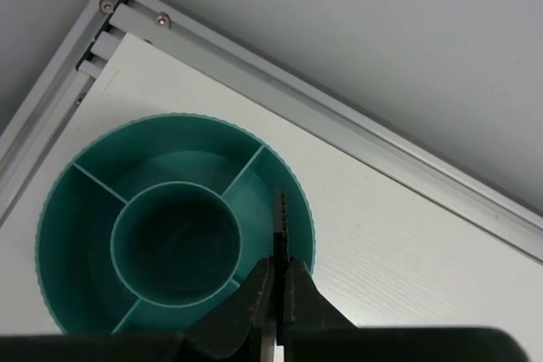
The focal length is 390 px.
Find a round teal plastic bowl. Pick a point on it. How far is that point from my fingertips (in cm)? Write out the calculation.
Where the fingertips would meet: at (282, 267), depth ≈ 14.9 cm
Round teal plastic bowl: at (141, 235), depth ≈ 23.8 cm
Ahead = object depth − fingertip depth = 23.8 − 14.9 = 8.9 cm
Right of the fingertips ≈ -9.1 cm
Down from the fingertips ≈ -0.8 cm
Distance = √(ahead² + right² + down²) = √(8.9² + (-9.1)² + (-0.8)²) = 12.8 cm
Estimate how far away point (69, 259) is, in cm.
23.4
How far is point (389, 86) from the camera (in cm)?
32.3
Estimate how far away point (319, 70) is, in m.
0.347
